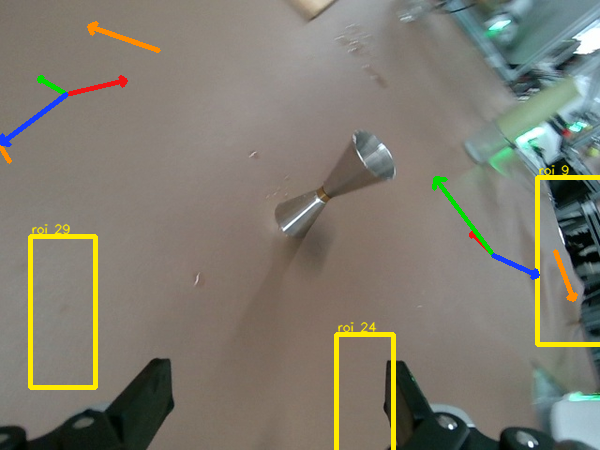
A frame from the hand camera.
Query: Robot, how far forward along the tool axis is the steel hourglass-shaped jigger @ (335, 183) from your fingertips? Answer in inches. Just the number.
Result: 6.2
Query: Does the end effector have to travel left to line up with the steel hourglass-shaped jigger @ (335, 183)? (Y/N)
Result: N
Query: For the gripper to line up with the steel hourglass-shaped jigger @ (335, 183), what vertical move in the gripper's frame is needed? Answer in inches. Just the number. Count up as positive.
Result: +3.5
